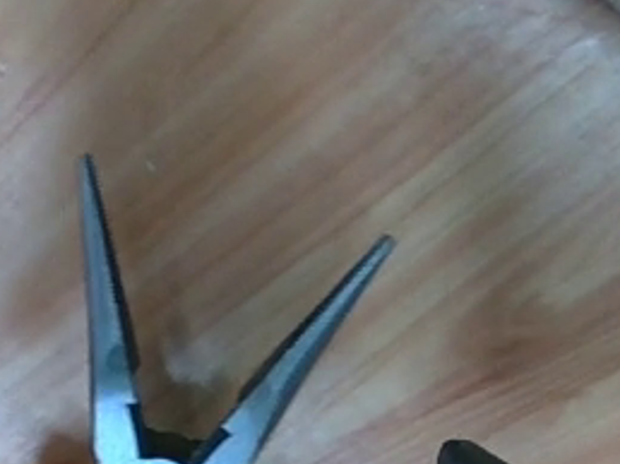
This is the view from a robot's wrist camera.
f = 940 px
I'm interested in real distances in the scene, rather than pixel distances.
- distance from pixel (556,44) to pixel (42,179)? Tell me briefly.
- ~8.4 centimetres
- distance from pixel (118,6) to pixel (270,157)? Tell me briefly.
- ~3.3 centimetres
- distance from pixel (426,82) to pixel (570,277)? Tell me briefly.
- ~4.0 centimetres
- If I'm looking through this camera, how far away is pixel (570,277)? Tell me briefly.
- The camera is 15.8 centimetres from pixel (570,277).
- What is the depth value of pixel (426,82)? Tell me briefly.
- It's 15.0 centimetres away.
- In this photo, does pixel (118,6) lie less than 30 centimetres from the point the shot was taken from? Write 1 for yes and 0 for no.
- 1
